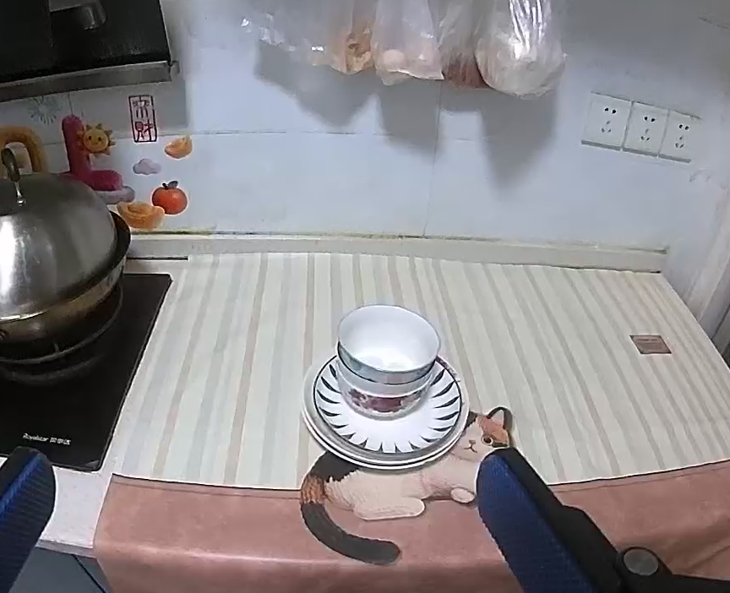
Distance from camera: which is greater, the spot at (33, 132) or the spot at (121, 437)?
spot at (33, 132)
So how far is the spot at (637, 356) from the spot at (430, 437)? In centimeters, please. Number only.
43.3
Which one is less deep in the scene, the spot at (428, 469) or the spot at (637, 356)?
spot at (428, 469)
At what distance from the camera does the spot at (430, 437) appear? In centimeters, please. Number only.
59.8
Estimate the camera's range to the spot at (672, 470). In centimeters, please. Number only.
60.5
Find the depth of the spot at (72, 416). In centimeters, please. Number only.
58.0
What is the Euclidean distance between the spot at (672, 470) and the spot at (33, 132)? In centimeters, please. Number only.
114.2
